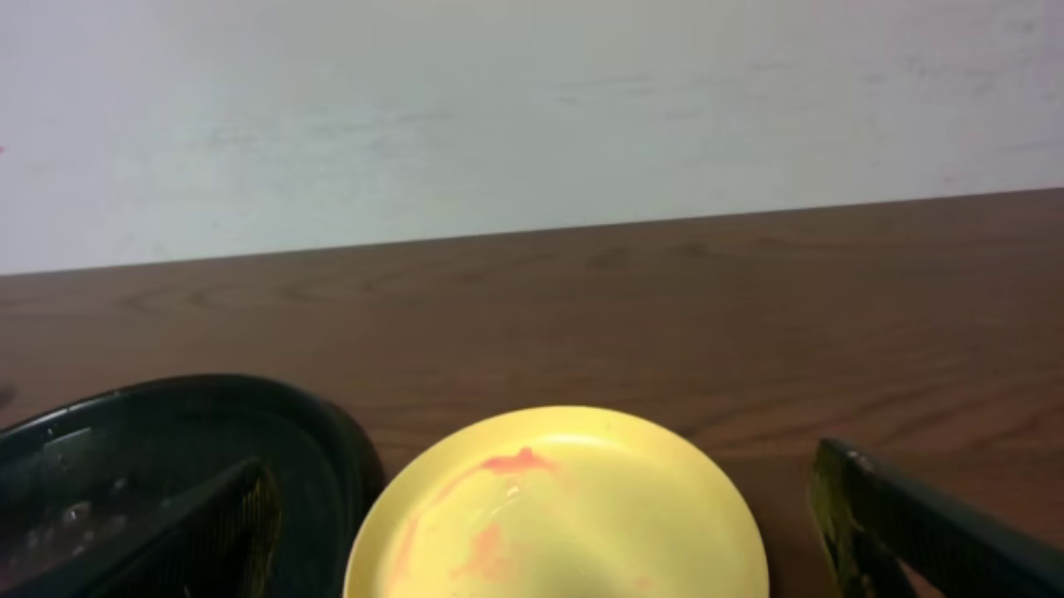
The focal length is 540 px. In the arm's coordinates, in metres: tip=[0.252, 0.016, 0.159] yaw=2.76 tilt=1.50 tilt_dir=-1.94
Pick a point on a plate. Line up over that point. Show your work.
Plate: pixel (556, 515)
Going straight down, the gripper lands: below the image
Gap right in the image ≈ -0.008 m
Gap up in the image ≈ 0.126 m
Image right, in the arm's axes = (cos(yaw), sin(yaw)) = (cos(2.76), sin(2.76)) = (-0.928, 0.372)
Image up, in the arm's axes = (-sin(yaw), cos(yaw)) = (-0.372, -0.928)
Move = gap right × image right + gap up × image up = -0.008 × (-0.928, 0.372) + 0.126 × (-0.372, -0.928) = (-0.039, -0.120) m
Target = tip + move = (0.252, 0.016) + (-0.039, -0.120) = (0.213, -0.104) m
Distance to move = √((-0.039)² + (-0.120)²) = 0.126 m
Lined up already (within 0.02 m)? 0.126 ≥ 0.02, so no
